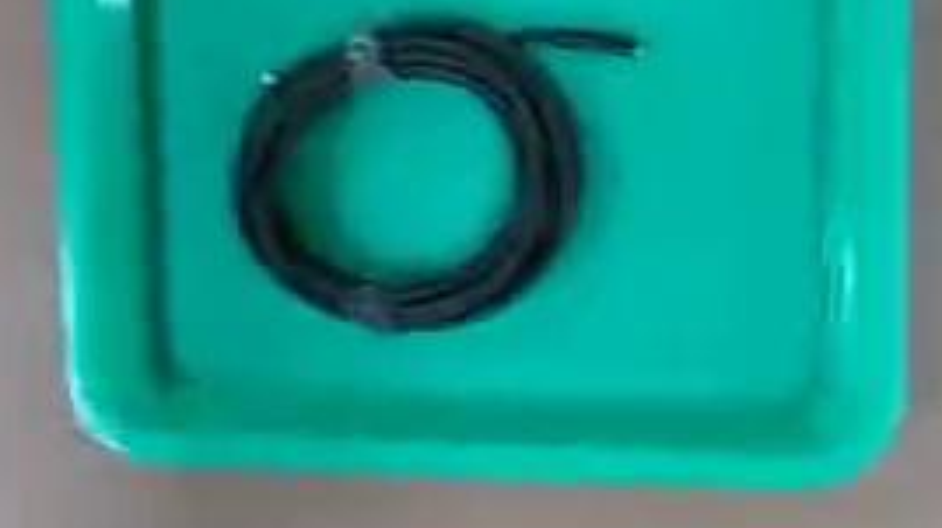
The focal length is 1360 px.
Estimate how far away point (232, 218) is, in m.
0.572
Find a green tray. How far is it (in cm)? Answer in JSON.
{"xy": [870, 134], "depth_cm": 50.9}
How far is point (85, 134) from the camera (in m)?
0.560
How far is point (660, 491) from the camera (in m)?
0.553
